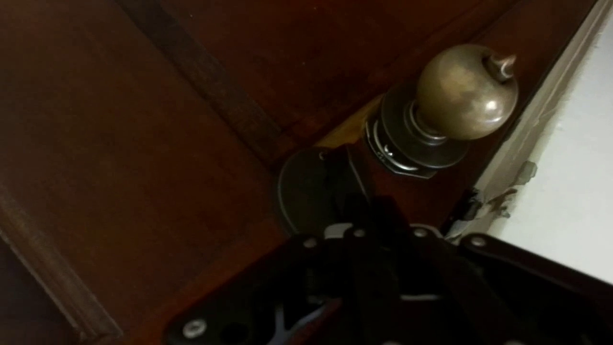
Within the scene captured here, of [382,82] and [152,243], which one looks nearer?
[152,243]

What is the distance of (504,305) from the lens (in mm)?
82

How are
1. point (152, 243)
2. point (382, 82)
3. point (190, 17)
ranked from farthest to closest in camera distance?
point (382, 82)
point (190, 17)
point (152, 243)

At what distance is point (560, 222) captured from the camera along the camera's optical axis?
0.213 metres

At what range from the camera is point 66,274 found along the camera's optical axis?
0.172 metres

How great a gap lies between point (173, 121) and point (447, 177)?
0.194 m

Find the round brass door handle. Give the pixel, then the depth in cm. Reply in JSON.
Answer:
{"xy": [464, 93], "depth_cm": 19.2}

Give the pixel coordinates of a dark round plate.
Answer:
(306, 191)

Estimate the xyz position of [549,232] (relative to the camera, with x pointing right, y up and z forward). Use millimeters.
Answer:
(140, -33, 205)

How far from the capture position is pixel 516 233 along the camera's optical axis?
0.193 metres

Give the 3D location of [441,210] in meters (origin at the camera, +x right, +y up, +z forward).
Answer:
(0.091, -0.024, 0.242)

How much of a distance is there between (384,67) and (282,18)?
101mm

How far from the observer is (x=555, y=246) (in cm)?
20.1

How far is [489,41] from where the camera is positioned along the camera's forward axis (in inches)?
15.12

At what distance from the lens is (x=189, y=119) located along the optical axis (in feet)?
0.746

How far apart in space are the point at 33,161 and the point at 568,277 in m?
0.243

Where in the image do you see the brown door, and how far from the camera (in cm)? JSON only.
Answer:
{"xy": [143, 167], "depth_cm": 20.5}

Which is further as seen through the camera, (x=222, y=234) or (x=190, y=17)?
(x=190, y=17)

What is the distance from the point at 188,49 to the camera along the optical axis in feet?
0.819

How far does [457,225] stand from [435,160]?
0.045 meters
